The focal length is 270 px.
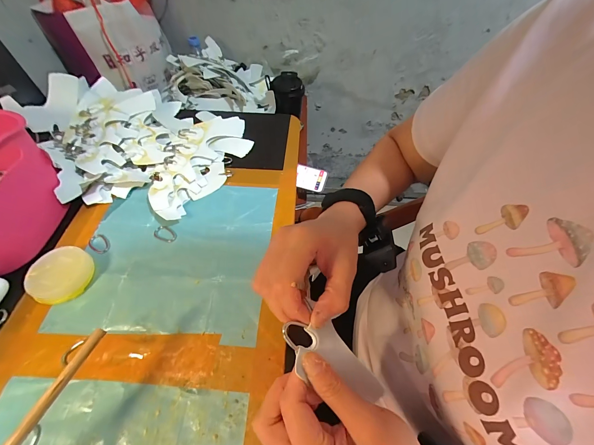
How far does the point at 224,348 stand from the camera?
294 millimetres

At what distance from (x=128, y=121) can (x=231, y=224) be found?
0.904ft

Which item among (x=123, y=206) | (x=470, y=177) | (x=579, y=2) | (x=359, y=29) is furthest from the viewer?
(x=359, y=29)

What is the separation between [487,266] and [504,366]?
67 millimetres

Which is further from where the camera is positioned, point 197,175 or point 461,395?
point 197,175

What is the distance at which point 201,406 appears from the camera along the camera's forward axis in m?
0.26

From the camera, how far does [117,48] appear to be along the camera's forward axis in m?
0.64

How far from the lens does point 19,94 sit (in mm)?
473

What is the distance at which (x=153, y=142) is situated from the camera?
1.489 ft

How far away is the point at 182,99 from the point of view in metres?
0.66

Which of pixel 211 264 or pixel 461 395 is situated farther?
pixel 211 264

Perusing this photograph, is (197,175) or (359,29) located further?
(359,29)

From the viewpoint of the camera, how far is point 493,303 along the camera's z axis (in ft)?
0.63

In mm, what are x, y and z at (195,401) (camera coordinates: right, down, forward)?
(-101, 178, 265)

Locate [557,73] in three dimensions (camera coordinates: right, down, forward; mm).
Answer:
(172, -98, 176)

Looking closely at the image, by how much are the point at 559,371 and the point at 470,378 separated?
5.1cm

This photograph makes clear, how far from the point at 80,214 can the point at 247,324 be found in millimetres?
294

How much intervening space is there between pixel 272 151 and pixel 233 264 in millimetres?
386

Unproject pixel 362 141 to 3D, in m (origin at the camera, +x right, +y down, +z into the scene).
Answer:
(0.281, -0.349, 1.156)

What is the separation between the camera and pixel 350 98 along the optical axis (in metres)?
1.00

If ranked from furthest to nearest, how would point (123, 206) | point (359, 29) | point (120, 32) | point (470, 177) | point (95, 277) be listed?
point (359, 29) → point (120, 32) → point (123, 206) → point (95, 277) → point (470, 177)

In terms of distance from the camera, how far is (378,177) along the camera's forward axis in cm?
33.8

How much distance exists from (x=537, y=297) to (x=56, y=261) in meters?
0.47
